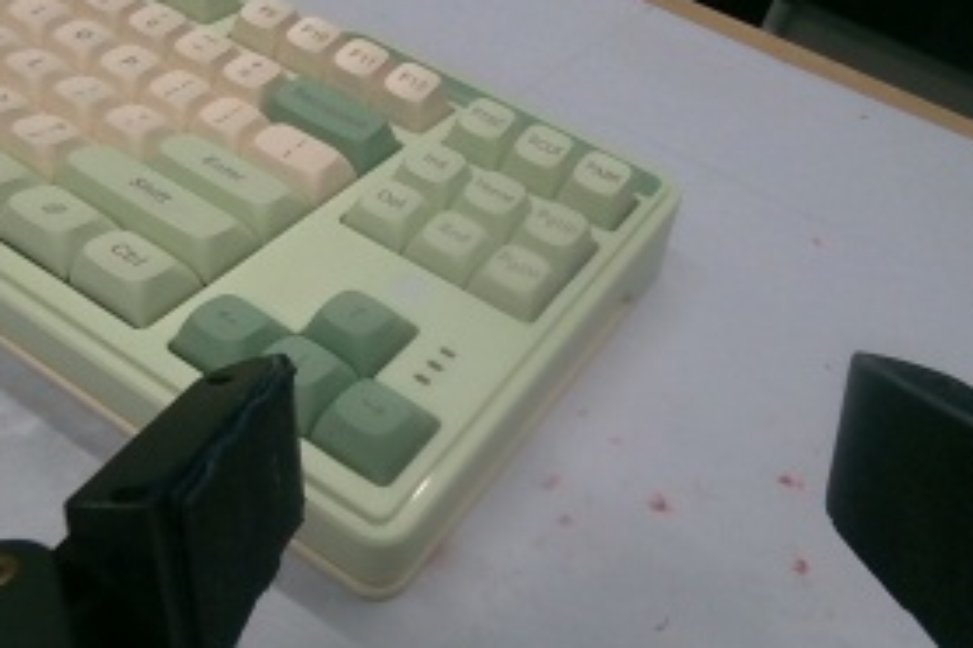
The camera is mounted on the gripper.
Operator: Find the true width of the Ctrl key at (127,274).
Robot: About 2.4 cm.
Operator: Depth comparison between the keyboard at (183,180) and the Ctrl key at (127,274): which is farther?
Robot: The keyboard.
